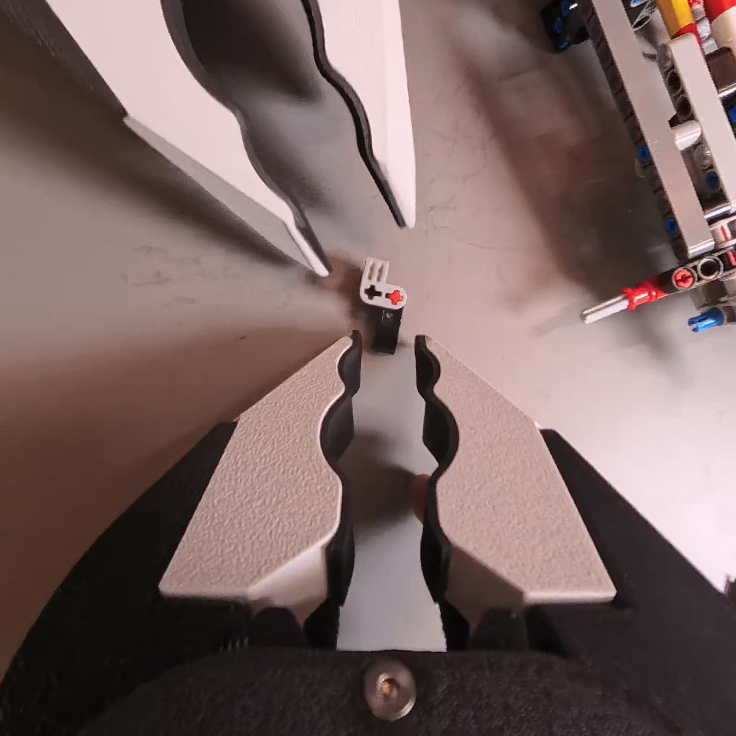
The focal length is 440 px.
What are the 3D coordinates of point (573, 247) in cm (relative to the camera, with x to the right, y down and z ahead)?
(8.0, -4.6, 16.7)

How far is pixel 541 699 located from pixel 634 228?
0.174 meters

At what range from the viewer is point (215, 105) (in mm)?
112

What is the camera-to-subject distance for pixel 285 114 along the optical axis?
0.169m

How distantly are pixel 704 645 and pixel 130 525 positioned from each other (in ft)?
0.281

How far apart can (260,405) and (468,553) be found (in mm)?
57

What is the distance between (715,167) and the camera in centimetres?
12.7

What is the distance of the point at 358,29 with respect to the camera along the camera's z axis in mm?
108

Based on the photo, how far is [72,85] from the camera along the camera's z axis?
0.167 m

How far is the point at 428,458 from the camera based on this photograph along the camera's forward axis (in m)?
0.155

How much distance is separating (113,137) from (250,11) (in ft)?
0.232

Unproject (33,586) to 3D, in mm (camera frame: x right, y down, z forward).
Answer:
(-106, 70, 145)

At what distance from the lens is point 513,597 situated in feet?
0.203

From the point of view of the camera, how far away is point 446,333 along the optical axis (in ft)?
0.528

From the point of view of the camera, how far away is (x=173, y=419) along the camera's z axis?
15.4 cm

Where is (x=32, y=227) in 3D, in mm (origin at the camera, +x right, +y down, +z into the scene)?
(-114, -48, 160)

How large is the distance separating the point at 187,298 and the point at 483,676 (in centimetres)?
14.6
